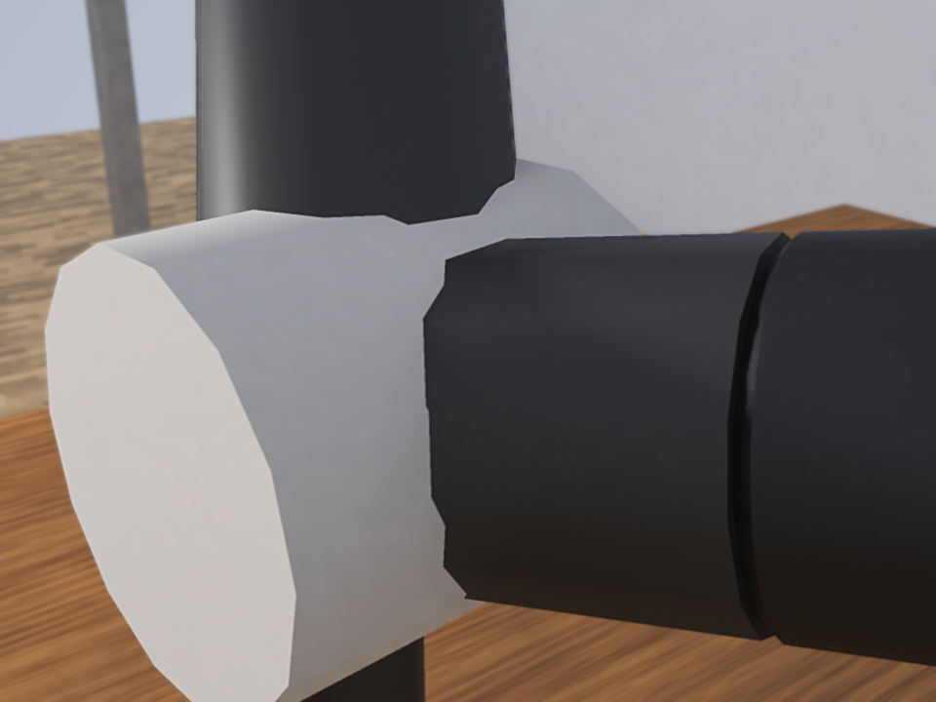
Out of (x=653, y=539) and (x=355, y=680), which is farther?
(x=355, y=680)

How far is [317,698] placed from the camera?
37.6 centimetres

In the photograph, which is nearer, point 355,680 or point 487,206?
point 487,206

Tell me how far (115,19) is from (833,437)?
3.29 meters

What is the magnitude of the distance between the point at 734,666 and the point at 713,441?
1.399 feet

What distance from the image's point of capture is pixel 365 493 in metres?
0.15

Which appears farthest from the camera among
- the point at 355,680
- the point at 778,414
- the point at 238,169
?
the point at 355,680

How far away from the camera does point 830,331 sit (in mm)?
138

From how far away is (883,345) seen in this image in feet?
0.44

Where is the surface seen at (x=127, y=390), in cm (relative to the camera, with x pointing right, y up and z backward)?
(-5.0, -0.6, -17.2)

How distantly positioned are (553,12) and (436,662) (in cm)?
355.4

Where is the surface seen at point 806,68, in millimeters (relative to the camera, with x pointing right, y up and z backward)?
(818, 681, -2806)

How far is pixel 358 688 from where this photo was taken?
1.233 feet

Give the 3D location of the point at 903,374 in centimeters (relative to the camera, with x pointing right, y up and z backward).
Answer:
(4.9, -0.3, -13.2)

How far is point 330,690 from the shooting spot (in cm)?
37.5

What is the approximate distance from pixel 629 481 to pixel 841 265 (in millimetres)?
38

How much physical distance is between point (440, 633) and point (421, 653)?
0.528 ft

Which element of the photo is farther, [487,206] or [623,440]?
[487,206]

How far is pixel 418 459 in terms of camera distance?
6.27 inches

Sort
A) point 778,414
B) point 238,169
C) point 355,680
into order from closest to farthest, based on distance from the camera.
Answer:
point 778,414, point 238,169, point 355,680

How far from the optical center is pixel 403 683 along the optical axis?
15.27 inches

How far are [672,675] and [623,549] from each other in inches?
15.91

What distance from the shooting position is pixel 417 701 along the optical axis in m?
0.40
